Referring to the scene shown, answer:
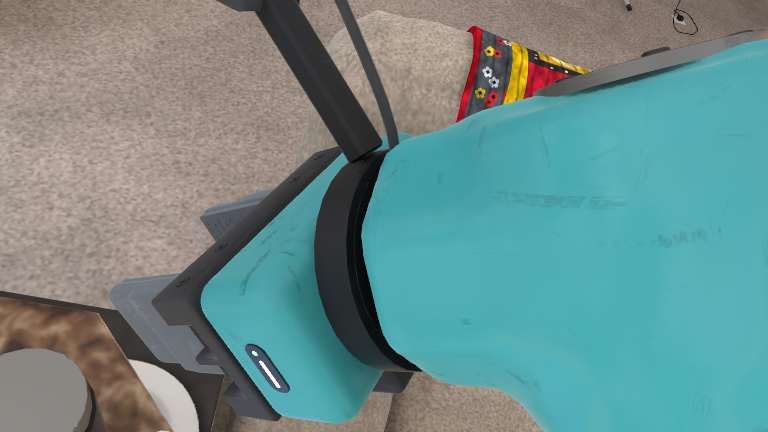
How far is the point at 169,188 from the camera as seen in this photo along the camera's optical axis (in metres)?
1.742

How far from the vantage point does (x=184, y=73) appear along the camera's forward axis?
81.77 inches

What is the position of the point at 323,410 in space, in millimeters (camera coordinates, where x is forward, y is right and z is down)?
(158, -17, 55)

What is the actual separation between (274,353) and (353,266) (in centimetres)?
3.3

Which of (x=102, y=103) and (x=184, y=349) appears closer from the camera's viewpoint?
(x=184, y=349)

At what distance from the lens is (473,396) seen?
3.409 ft

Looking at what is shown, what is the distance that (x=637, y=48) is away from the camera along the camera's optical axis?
318.9 cm

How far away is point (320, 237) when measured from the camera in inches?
6.05

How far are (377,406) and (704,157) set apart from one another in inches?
35.31

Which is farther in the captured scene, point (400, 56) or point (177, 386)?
point (400, 56)

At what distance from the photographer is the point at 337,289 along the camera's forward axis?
0.490ft

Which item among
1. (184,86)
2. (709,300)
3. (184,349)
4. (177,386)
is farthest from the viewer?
(184,86)

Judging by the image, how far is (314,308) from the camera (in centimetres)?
15.2

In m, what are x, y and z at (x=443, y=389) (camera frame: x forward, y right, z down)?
(1.036, 0.111, 0.322)

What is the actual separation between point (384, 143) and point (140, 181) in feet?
5.607

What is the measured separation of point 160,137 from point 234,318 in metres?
1.870

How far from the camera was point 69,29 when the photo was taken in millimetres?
2059

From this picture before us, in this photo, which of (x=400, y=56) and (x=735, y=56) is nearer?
(x=735, y=56)

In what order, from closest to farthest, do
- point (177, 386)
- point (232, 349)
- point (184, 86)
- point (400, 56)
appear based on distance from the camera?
point (232, 349) → point (177, 386) → point (400, 56) → point (184, 86)

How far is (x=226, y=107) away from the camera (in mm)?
2026

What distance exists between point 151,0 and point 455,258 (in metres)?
2.536

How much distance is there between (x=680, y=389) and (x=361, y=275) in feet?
0.260

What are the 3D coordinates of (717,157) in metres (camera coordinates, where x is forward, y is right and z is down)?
(0.088, 0.053, -0.009)
